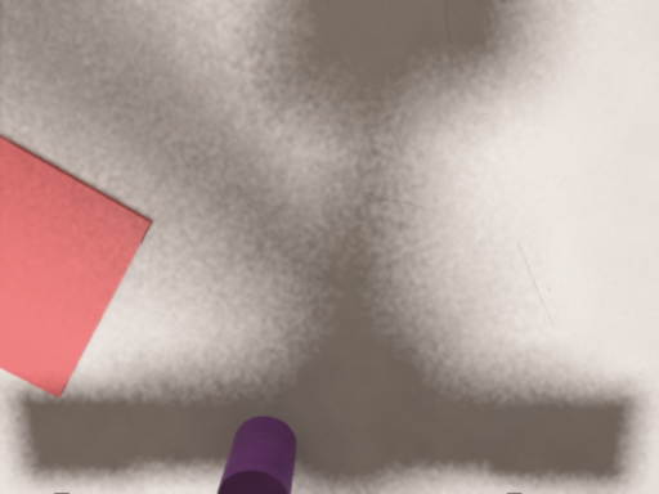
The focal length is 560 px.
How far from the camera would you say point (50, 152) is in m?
0.126

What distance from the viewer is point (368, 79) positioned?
0.121 m

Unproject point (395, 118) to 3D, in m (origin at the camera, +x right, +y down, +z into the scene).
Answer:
(0.015, -0.028, 0.123)

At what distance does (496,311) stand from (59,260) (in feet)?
0.342

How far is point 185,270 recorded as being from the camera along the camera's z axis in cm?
13.3

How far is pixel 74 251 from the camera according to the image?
13.0 cm

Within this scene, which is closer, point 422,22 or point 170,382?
point 422,22

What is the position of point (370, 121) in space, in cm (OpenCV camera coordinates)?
(0.9, -2.8, 12.3)

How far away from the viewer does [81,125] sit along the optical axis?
0.124m

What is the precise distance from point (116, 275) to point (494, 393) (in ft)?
0.318

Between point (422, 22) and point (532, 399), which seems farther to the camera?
point (532, 399)

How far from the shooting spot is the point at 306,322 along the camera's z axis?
0.445 ft

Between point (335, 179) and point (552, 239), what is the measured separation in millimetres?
53

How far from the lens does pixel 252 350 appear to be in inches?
5.43

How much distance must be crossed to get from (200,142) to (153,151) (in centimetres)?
1.1

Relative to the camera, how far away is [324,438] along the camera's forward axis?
0.472ft
